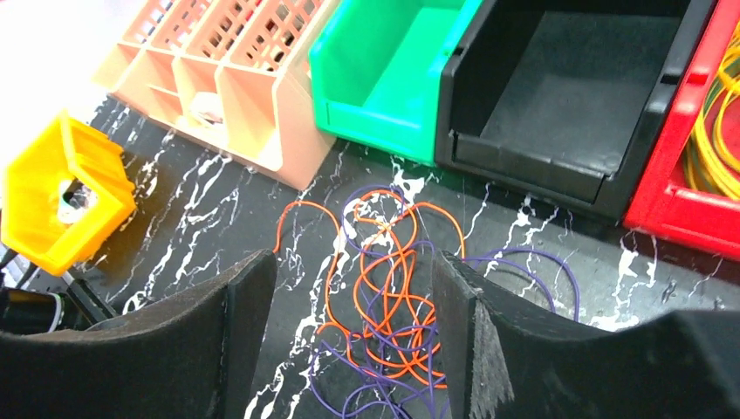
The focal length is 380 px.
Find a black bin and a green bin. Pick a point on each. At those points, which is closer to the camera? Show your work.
Black bin: pixel (566, 67), depth ≈ 28.5 cm
Green bin: pixel (387, 43), depth ≈ 35.5 cm
Comparison: 28.5 < 35.5
Closer: black bin
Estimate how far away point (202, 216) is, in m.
0.41
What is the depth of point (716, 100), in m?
0.23
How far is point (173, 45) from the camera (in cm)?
44.7
